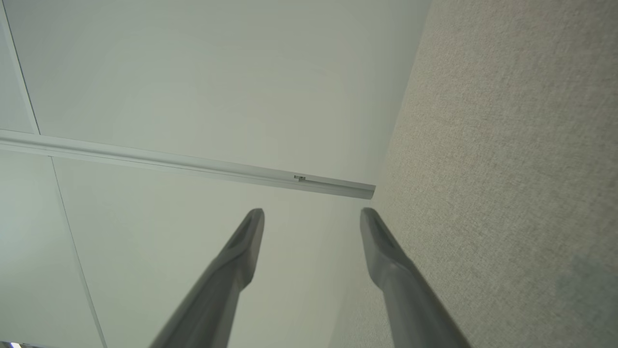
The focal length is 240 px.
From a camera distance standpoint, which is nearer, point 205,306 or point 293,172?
point 205,306

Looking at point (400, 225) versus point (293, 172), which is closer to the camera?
point (400, 225)

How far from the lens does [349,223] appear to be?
818mm

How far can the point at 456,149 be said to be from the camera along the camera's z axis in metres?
0.217

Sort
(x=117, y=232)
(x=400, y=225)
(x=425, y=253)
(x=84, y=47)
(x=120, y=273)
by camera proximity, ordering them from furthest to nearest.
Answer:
(x=120, y=273) → (x=117, y=232) → (x=84, y=47) → (x=400, y=225) → (x=425, y=253)

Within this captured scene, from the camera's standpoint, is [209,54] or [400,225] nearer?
[400,225]

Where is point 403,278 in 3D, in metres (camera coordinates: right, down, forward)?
(0.030, 0.027, 0.073)

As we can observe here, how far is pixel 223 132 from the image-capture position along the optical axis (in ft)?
2.225

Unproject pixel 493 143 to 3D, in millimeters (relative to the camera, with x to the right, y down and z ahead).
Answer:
(139, -37, 176)

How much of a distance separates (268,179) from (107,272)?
0.751m

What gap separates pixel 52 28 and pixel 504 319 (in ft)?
3.344

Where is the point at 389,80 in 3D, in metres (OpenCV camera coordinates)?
(0.211, -0.293, 0.619)

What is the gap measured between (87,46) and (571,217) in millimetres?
934

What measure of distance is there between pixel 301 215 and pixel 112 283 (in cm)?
81.3

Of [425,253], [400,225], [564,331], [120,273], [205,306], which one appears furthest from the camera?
[120,273]

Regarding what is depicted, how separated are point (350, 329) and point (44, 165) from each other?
1001 millimetres

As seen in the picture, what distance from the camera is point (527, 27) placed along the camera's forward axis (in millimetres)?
159

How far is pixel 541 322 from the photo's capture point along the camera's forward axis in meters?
0.124

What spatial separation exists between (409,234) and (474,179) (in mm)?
101

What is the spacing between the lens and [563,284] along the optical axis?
117 millimetres

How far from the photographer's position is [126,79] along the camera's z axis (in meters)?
0.619

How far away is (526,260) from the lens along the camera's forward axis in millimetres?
139

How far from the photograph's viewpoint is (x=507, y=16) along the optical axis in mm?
180
